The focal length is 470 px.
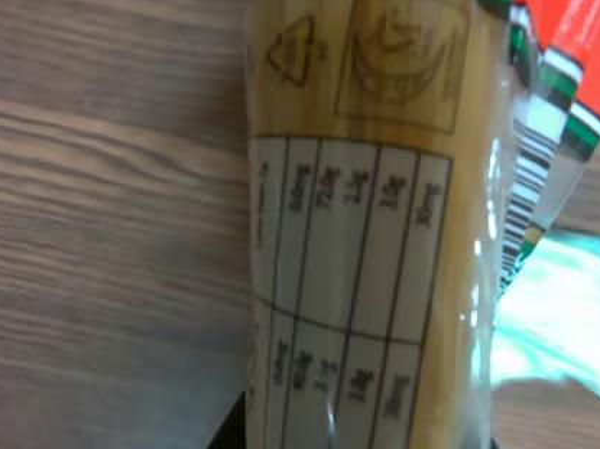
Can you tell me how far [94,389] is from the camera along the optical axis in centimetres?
19.4

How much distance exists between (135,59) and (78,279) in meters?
0.087

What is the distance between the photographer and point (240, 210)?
187 mm

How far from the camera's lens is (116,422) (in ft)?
0.639

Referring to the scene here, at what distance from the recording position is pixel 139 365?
0.633 ft

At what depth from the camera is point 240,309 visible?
19.0 centimetres

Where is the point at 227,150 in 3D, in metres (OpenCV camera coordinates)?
(-0.027, -0.028, 0.186)

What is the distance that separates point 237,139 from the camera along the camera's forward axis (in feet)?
0.609

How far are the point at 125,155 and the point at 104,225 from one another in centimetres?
2.9

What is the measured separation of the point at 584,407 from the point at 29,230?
0.788 feet

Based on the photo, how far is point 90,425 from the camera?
0.195m

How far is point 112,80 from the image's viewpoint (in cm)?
18.5

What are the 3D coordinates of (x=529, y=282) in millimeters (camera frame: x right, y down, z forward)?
(95, 24, 186)

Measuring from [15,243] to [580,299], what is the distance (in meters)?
0.229

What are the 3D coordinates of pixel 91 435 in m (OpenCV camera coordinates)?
(-0.084, 0.086, 0.196)

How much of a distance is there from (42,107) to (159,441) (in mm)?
139

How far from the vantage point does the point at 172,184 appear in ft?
0.615

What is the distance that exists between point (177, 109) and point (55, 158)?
50 mm
